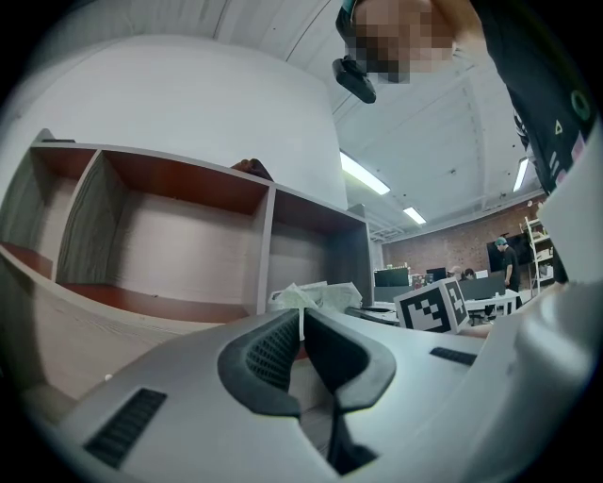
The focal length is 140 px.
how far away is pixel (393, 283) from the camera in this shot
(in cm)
224.8 centimetres, roughly.
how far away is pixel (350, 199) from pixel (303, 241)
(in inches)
Best guess: 132.0 inches.
